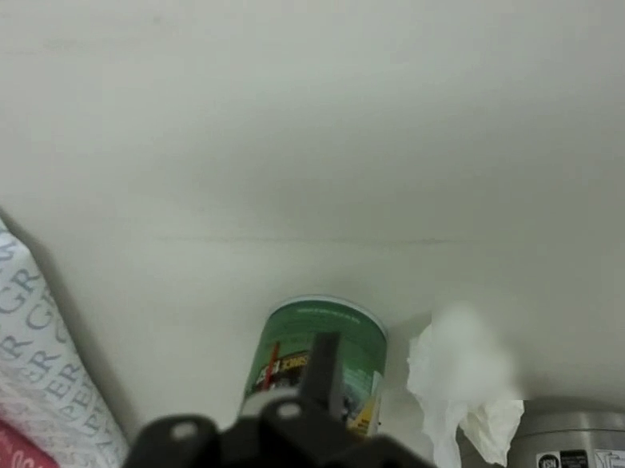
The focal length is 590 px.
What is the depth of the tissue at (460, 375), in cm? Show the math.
Real size ≈ 7.7 cm
Edges: (438, 313), (492, 463)
Size in pixels = √((492 - 438)² + (463 - 313)²) = 159 px
Distance from the camera = focal length · real size / size in pixels = 590 · 7.7 / 159 = 28.6 cm
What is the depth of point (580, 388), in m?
0.32
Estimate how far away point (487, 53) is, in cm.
18.9
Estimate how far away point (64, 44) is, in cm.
20.0
